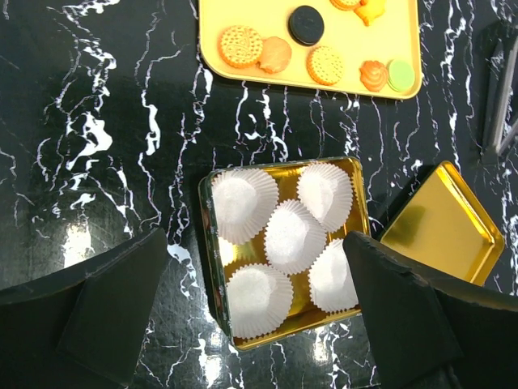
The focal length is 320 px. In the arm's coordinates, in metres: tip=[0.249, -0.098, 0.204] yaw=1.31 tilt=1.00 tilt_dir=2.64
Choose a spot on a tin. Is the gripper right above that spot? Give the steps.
Tin: pixel (209, 243)
Spot straight below the gripper: (194, 231)
Gap right in the picture ≈ 0.013 m
Gap up in the picture ≈ -0.012 m
Picture right, in the arm's axes = (cos(yaw), sin(yaw)) = (cos(1.31), sin(1.31)) = (0.258, 0.966)
Picture up, in the arm's axes = (-sin(yaw), cos(yaw)) = (-0.966, 0.258)
Move = gap right × picture right + gap up × picture up = 0.013 × (0.258, 0.966) + (-0.012) × (-0.966, 0.258) = (0.015, 0.009) m
Goal = tip + move = (0.249, -0.098) + (0.015, 0.009) = (0.264, -0.089) m
Distance to move = √(0.015² + 0.009²) = 0.017 m
Lined up (within 0.02 m)? 0.017 < 0.02, so yes
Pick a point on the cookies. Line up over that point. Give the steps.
Cookies: pixel (241, 46)
Spot straight below the gripper: (194, 231)
Gap right in the picture ≈ 0.042 m
Gap up in the picture ≈ 0.201 m
Picture right, in the arm's axes = (cos(yaw), sin(yaw)) = (cos(1.31), sin(1.31)) = (0.258, 0.966)
Picture up, in the arm's axes = (-sin(yaw), cos(yaw)) = (-0.966, 0.258)
Move = gap right × picture right + gap up × picture up = 0.042 × (0.258, 0.966) + 0.201 × (-0.966, 0.258) = (-0.183, 0.092) m
Goal = tip + move = (0.249, -0.098) + (-0.183, 0.092) = (0.066, -0.006) m
Distance to move = √((-0.183)² + 0.092²) = 0.205 m
Already lined up (within 0.02 m)? 0.205 ≥ 0.02, so no
